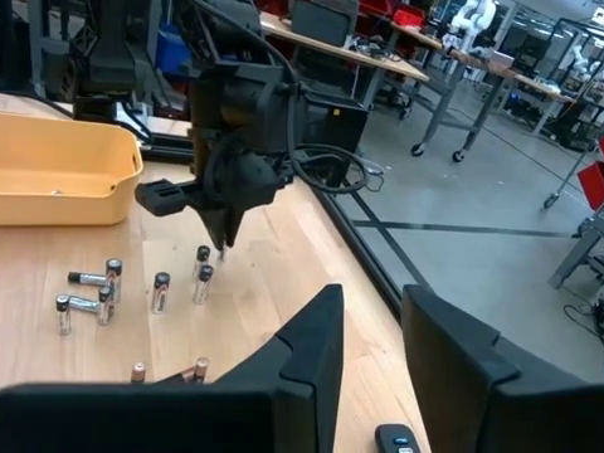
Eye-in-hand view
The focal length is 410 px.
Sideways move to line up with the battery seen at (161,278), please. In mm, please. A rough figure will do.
181 millimetres left

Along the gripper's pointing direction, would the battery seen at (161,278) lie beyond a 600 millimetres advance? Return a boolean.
false

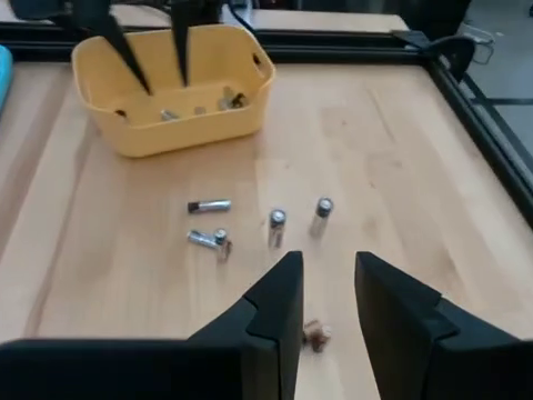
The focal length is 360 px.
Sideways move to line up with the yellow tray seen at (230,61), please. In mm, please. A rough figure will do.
100 millimetres left

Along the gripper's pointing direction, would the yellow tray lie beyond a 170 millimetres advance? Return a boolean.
true

